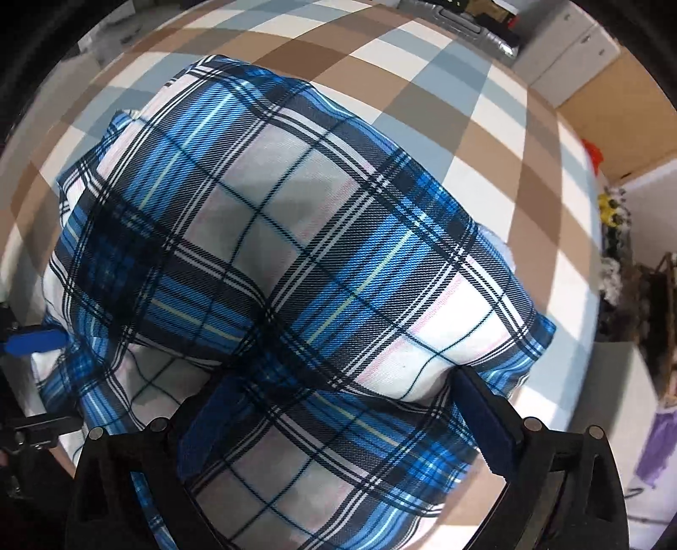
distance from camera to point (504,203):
5.2 inches
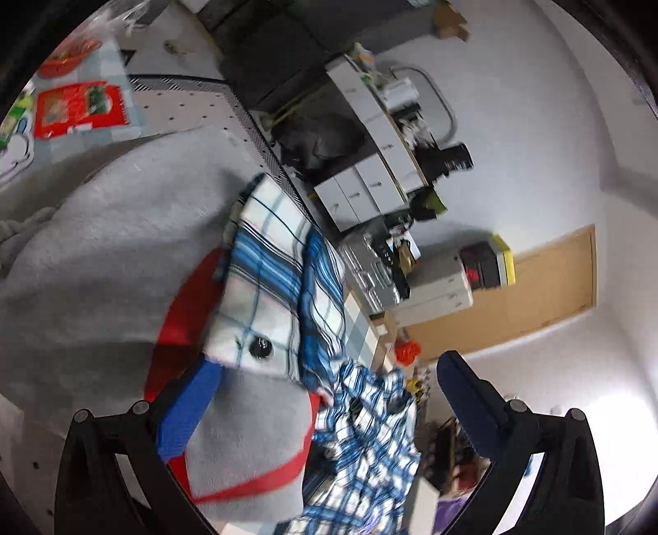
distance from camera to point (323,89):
43.2 inches
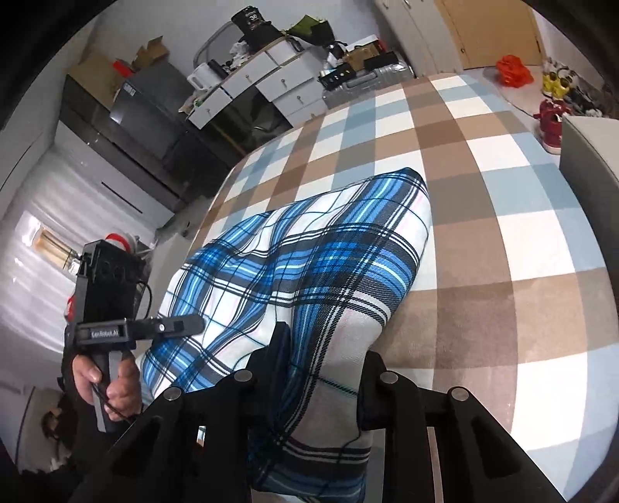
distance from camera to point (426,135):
9.6 inches
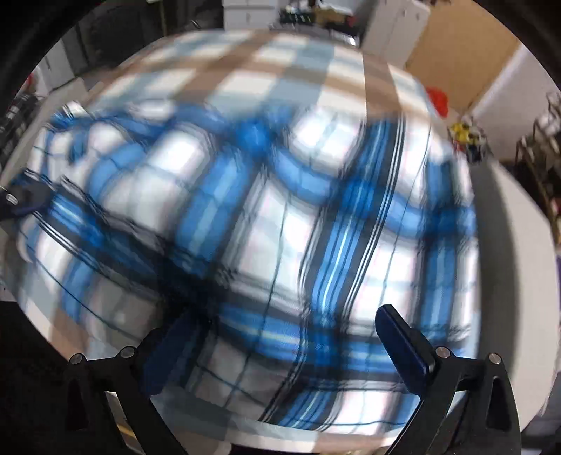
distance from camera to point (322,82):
7.9 inches
